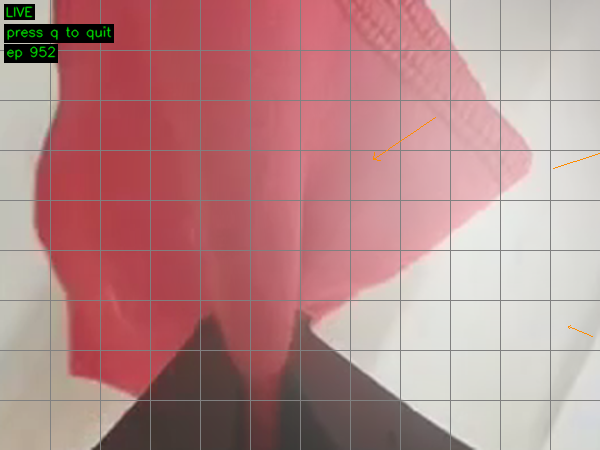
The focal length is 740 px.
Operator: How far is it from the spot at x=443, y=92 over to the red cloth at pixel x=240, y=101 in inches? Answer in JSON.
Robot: {"answer_in": 1.3}
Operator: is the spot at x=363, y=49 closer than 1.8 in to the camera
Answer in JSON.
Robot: {"answer": false}
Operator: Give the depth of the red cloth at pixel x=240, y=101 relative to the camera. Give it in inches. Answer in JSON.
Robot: {"answer_in": 3.8}
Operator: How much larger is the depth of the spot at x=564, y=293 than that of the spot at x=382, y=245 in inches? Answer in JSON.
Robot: {"answer_in": 3.1}
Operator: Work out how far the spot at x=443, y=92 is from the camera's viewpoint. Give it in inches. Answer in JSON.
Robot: {"answer_in": 4.5}
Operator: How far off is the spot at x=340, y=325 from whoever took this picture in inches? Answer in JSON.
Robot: {"answer_in": 7.1}
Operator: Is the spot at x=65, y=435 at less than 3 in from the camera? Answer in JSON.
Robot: {"answer": false}
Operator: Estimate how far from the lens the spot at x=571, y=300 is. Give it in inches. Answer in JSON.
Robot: {"answer_in": 7.8}
